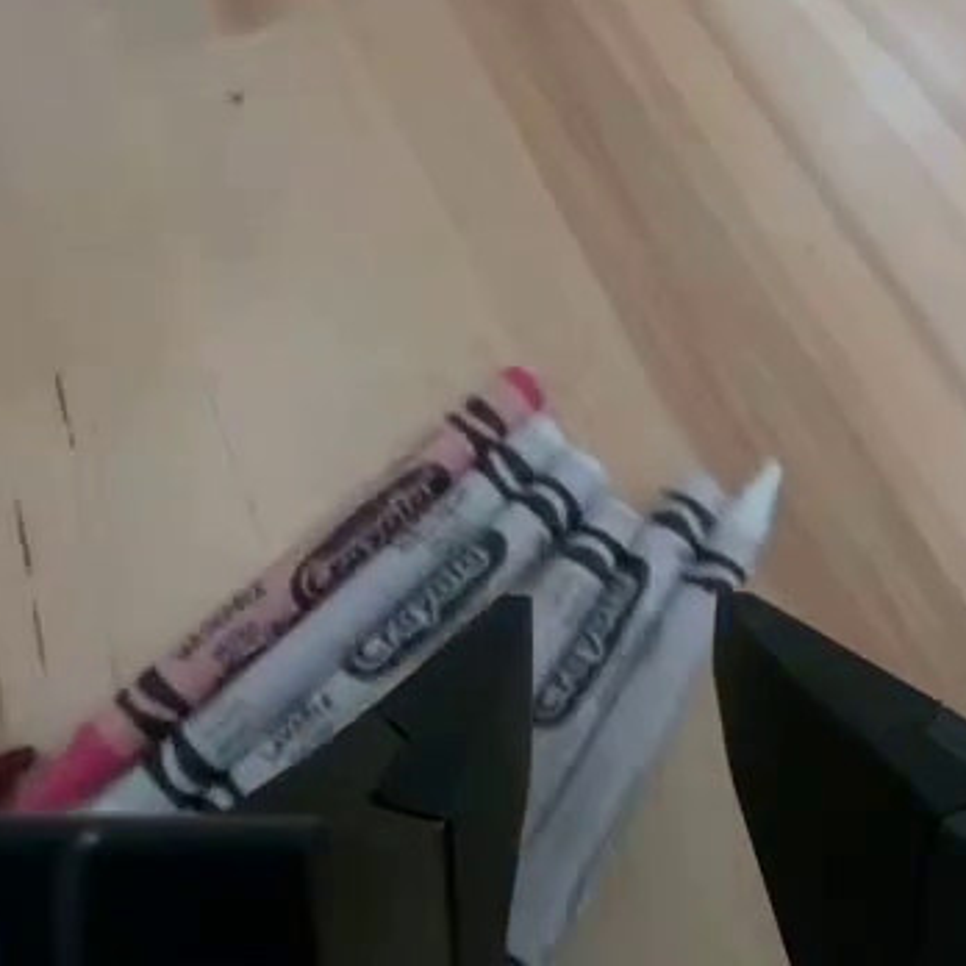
<question>Suppose the pink crayon seen at 334,564 and the grey crayon seen at 625,648 switched positions. On which side of the pink crayon seen at 334,564 would the grey crayon seen at 625,648 then be, left or right?</question>
<answer>Left.</answer>
<question>If a cursor moved straight across the picture from left to right, would it pass the grey crayon seen at 625,648 before the pink crayon seen at 334,564?</question>
<answer>No.</answer>
